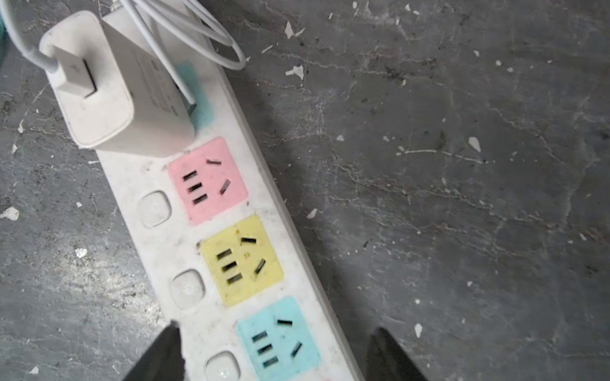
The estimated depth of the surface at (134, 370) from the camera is 0.081m.
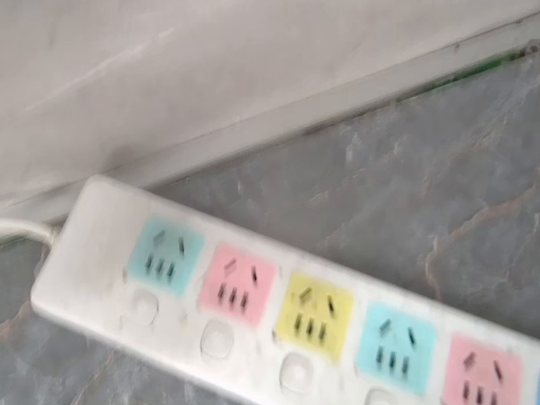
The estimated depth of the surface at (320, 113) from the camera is 0.295m.
